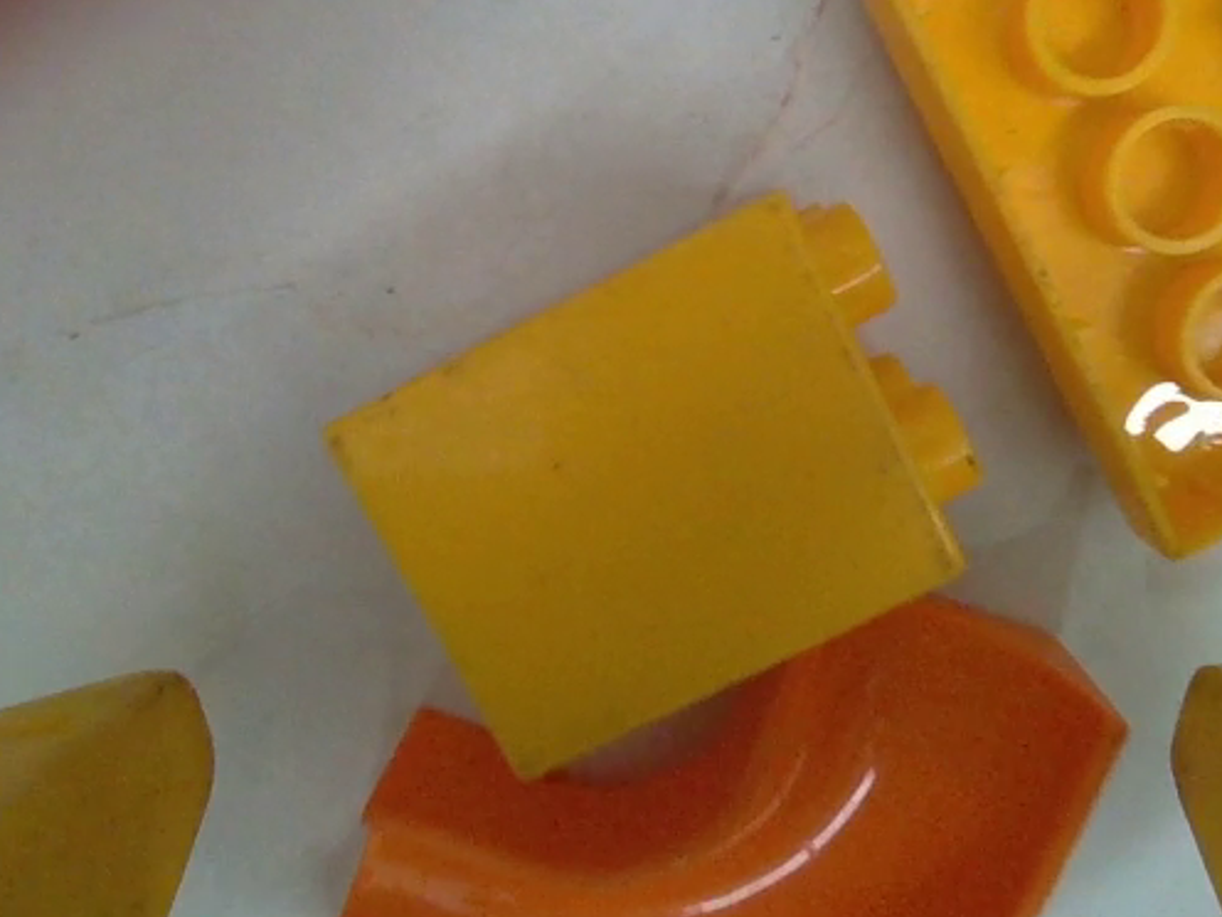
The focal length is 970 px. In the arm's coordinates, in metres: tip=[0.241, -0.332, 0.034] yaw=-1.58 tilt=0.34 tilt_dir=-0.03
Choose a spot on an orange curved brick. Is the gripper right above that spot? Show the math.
Orange curved brick: pixel (870, 819)
Going straight down, the gripper lands at: (688, 678)
Gap right in the image ≈ 0.018 m
Gap up in the image ≈ -0.013 m
Image right, in the arm's axes = (cos(yaw), sin(yaw)) = (cos(-1.58), sin(-1.58)) = (-0.009, -1.000)
Image up, in the arm's axes = (-sin(yaw), cos(yaw)) = (1.000, -0.009)
Move = gap right × image right + gap up × image up = 0.018 × (-0.009, -1.000) + (-0.013) × (1.000, -0.009) = (-0.013, -0.018) m
Goal = tip + move = (0.241, -0.332) + (-0.013, -0.018) = (0.228, -0.350) m
Distance to move = √((-0.013)² + (-0.018)²) = 0.022 m
Lined up (within 0.02 m)? 0.022 ≥ 0.02, so no
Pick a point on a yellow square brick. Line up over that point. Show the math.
Yellow square brick: pixel (636, 476)
Going straight down, the gripper lands at: (688, 678)
Gap right in the image ≈ -0.003 m
Gap up in the image ≈ 0.029 m
Image right, in the arm's axes = (cos(yaw), sin(yaw)) = (cos(-1.58), sin(-1.58)) = (-0.009, -1.000)
Image up, in the arm's axes = (-sin(yaw), cos(yaw)) = (1.000, -0.009)
Move = gap right × image right + gap up × image up = -0.003 × (-0.009, -1.000) + 0.029 × (1.000, -0.009) = (0.029, 0.003) m
Goal = tip + move = (0.241, -0.332) + (0.029, 0.003) = (0.270, -0.329) m
Distance to move = √(0.029² + 0.003²) = 0.029 m
Lined up before the move (within 0.02 m)? 0.029 ≥ 0.02, so no
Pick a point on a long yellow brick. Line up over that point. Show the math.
Long yellow brick: pixel (1166, 252)
Going straight down, the gripper lands at: (688, 678)
Gap right in the image ≈ 0.044 m
Gap up in the image ≈ 0.044 m
Image right, in the arm's axes = (cos(yaw), sin(yaw)) = (cos(-1.58), sin(-1.58)) = (-0.009, -1.000)
Image up, in the arm's axes = (-sin(yaw), cos(yaw)) = (1.000, -0.009)
Move = gap right × image right + gap up × image up = 0.044 × (-0.009, -1.000) + 0.044 × (1.000, -0.009) = (0.044, -0.044) m
Goal = tip + move = (0.241, -0.332) + (0.044, -0.044) = (0.285, -0.376) m
Distance to move = √(0.044² + (-0.044)²) = 0.062 m
Lined up before the move (within 0.02 m)? 0.062 ≥ 0.02, so no
